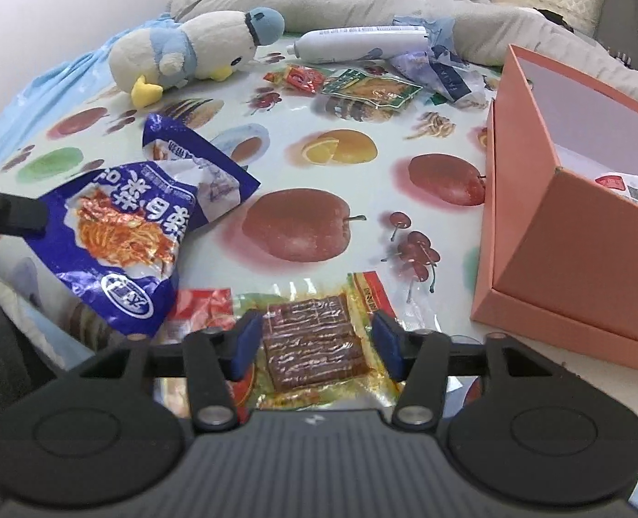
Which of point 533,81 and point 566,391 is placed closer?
point 566,391

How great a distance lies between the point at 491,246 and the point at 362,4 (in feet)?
2.03

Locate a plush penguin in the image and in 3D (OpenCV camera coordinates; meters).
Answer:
(190,52), at (-0.176, -0.279, 0.379)

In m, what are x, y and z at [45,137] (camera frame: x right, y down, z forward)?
(-0.406, -0.171, 0.358)

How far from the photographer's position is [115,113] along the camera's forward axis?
39.5cm

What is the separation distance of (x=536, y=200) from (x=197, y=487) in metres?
0.17

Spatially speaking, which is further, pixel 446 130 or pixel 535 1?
pixel 535 1

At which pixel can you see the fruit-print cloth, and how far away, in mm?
(357,180), 300 mm

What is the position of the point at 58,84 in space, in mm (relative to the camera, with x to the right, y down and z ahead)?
(-560, -360, 493)

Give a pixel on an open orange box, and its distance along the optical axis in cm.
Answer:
(540, 251), 14.9 cm

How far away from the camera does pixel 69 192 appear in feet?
0.53

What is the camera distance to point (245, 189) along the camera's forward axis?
26.5 centimetres

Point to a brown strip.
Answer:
(310, 343)

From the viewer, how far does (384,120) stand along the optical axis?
1.227ft

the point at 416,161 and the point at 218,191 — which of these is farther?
the point at 416,161

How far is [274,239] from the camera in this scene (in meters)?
0.25

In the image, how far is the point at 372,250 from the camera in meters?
0.25

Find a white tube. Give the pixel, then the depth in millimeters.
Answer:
(357, 45), 458 millimeters

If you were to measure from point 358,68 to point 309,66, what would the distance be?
0.08m

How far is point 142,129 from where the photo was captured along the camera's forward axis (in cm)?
36.2

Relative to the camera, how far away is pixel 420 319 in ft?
0.69

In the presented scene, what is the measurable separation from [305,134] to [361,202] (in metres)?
0.12

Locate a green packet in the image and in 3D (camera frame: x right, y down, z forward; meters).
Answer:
(370, 89), at (0.069, -0.224, 0.410)
